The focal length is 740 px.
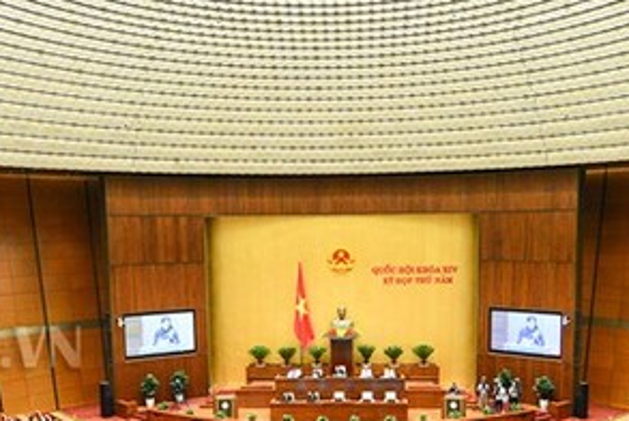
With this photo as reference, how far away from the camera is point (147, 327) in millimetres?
23820

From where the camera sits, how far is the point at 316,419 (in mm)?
20730

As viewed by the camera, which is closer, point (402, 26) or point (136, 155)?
point (402, 26)

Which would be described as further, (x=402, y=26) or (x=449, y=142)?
(x=449, y=142)

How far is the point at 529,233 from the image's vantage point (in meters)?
23.3

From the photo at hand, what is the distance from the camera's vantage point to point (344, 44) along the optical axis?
51.5ft

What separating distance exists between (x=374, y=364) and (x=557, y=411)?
6.27m

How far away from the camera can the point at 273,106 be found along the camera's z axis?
1883 centimetres

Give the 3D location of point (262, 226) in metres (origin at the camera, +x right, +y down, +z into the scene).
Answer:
(-1.76, 0.65, 26.22)

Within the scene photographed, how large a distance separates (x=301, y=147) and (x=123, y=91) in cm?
601

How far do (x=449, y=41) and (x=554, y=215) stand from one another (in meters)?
9.67

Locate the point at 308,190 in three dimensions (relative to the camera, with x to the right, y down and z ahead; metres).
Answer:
(-0.17, -0.60, 25.19)

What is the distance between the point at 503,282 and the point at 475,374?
3.64 meters

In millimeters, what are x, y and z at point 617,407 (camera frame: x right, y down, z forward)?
(9680, 6272, 22609)

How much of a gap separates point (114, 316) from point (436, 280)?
1080 cm

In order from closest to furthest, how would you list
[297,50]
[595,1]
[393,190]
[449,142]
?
[595,1], [297,50], [449,142], [393,190]

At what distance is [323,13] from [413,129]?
6699mm

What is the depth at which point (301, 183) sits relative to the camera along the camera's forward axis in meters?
25.2

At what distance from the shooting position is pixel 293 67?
1683 cm

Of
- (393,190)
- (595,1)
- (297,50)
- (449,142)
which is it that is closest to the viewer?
(595,1)

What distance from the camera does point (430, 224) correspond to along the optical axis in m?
25.6

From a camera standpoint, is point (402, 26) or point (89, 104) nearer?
point (402, 26)

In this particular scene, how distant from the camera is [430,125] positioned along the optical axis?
20.1 meters
